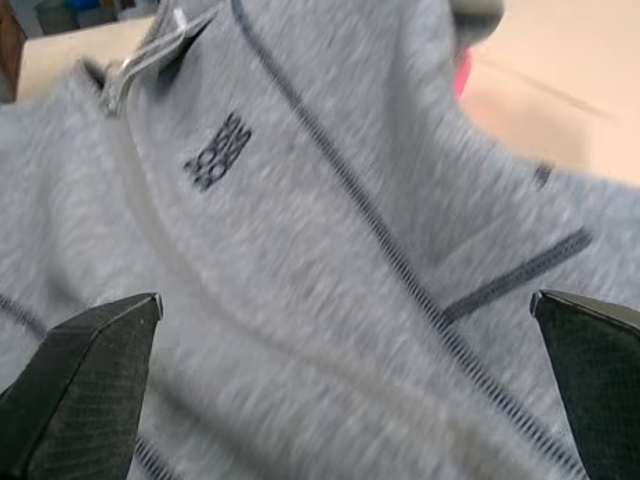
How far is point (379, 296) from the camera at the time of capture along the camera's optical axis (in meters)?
0.17

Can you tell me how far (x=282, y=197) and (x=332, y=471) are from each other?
4.45 inches

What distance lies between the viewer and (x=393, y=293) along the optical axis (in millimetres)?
173

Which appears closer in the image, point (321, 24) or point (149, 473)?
point (149, 473)

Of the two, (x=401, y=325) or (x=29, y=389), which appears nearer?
(x=29, y=389)

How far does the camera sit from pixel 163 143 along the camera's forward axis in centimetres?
26.2

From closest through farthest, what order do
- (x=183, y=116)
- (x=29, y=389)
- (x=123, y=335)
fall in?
(x=29, y=389) < (x=123, y=335) < (x=183, y=116)

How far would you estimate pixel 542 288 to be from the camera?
15.0 cm

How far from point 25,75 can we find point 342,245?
0.54m

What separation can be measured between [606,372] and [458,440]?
0.06 metres

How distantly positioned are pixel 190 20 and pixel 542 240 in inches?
7.98

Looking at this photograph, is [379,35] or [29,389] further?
[379,35]

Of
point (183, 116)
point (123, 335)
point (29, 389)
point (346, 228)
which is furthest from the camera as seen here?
point (183, 116)

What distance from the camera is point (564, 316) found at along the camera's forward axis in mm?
97

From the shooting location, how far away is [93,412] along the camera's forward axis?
0.227 ft

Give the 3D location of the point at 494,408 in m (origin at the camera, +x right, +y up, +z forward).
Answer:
(0.044, -0.043, 0.139)

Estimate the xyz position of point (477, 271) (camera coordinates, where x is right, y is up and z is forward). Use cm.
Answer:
(4.5, -0.9, 16.1)

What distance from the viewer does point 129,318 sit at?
0.09 meters

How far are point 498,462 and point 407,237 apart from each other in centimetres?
7.4

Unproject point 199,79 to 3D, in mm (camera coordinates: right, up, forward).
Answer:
(-59, 79, 267)

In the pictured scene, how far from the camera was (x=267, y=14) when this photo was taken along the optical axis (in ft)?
0.80

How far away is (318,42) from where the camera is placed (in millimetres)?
226

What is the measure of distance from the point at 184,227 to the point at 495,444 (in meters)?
0.14
